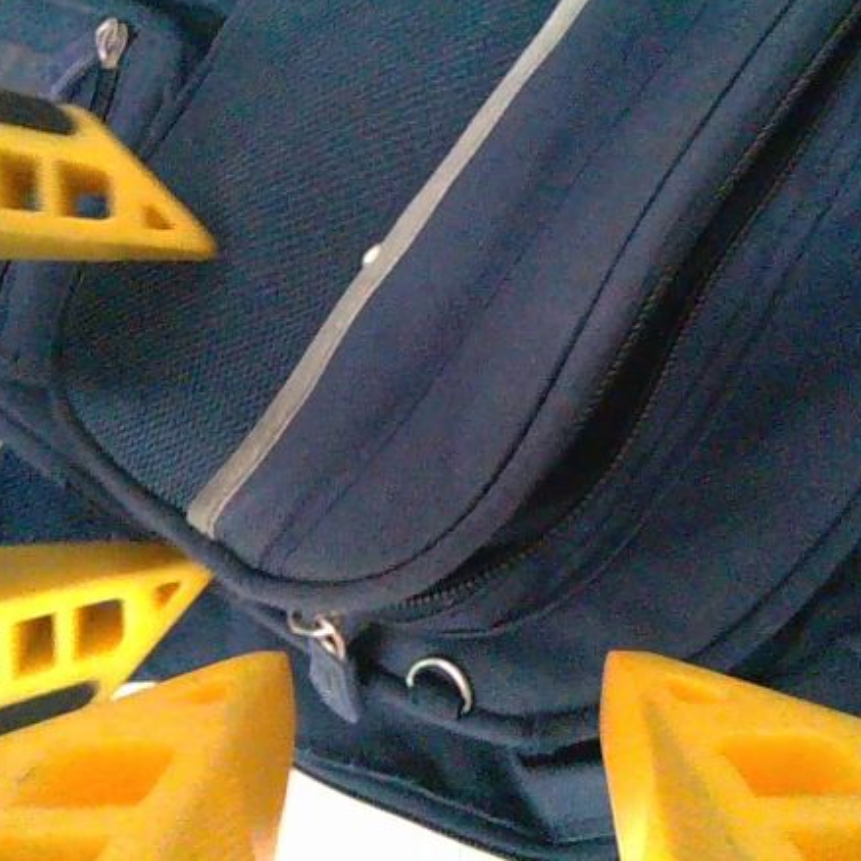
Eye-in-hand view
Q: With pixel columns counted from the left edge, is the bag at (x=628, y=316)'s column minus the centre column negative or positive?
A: positive
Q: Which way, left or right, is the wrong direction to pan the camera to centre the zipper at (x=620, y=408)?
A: left
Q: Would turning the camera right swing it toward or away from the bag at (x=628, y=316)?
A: toward
